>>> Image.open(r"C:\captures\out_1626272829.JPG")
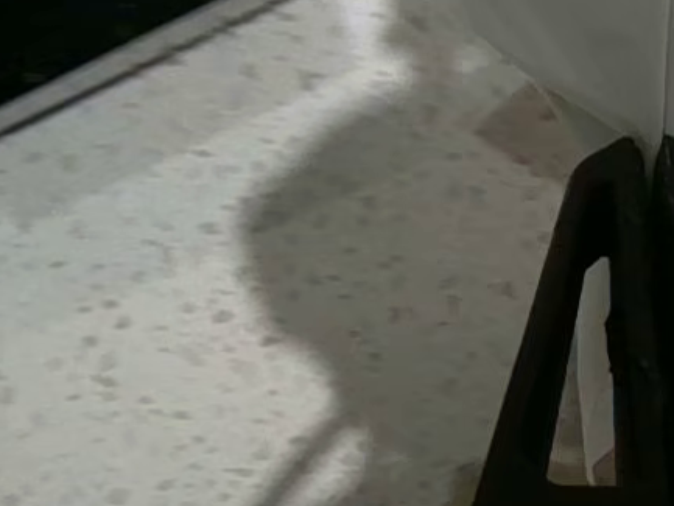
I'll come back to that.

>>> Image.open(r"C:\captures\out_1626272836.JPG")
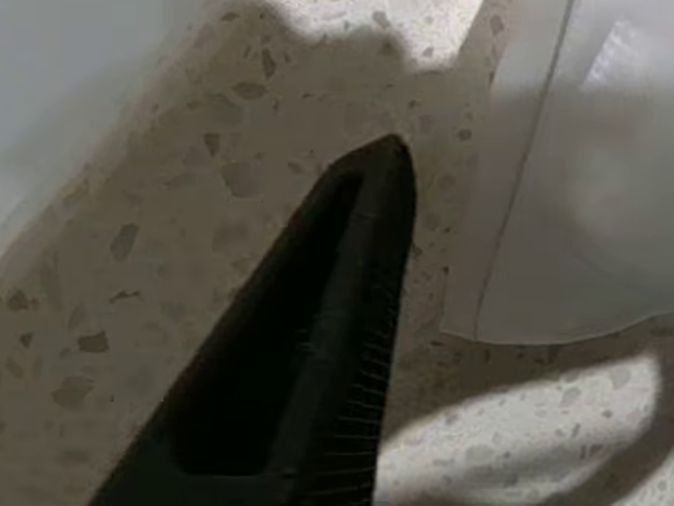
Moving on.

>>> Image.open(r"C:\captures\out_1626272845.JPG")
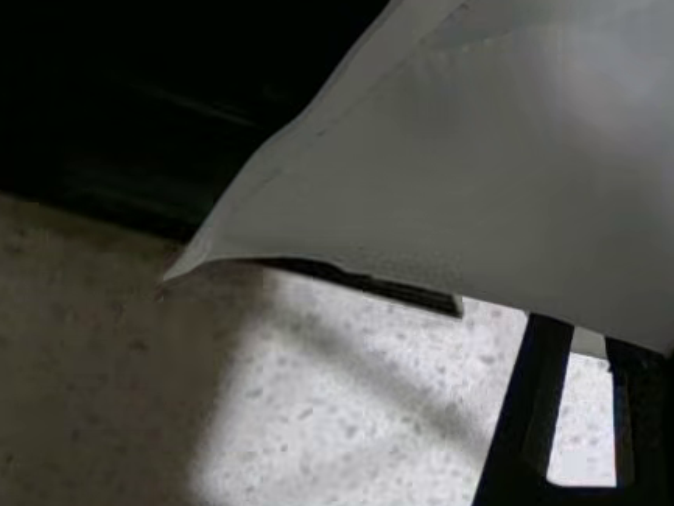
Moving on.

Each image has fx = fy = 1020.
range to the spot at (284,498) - 28 cm
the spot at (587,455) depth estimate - 26 cm
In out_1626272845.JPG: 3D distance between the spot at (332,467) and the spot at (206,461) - 3 cm
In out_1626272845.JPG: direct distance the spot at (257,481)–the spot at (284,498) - 1 cm
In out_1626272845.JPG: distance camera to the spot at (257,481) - 28 cm
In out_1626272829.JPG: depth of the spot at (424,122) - 22 cm
